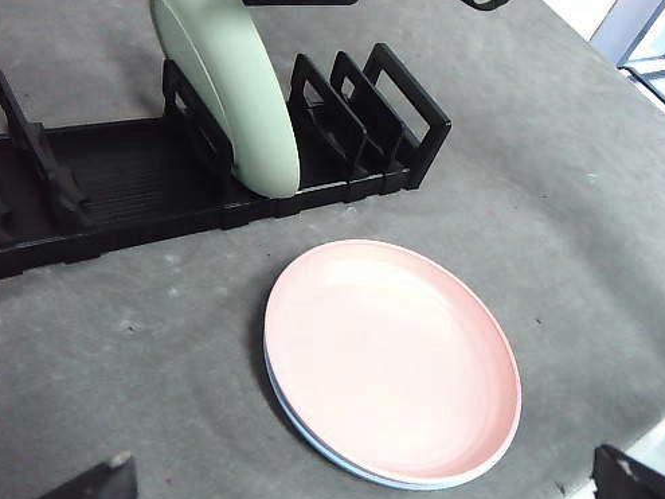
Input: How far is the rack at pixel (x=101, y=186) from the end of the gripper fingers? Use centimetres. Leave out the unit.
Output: 42.0
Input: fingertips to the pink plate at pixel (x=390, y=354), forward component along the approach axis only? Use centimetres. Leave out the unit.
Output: 32.5
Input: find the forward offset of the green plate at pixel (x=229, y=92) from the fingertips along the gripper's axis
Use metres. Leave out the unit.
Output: 0.298
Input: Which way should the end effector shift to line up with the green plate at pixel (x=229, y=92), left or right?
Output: left
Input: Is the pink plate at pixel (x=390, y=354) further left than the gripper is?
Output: no
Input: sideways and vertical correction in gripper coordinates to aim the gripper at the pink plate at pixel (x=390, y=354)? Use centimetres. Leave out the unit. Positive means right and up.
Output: 1.8, -11.7
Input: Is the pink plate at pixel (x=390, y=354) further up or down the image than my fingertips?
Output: up
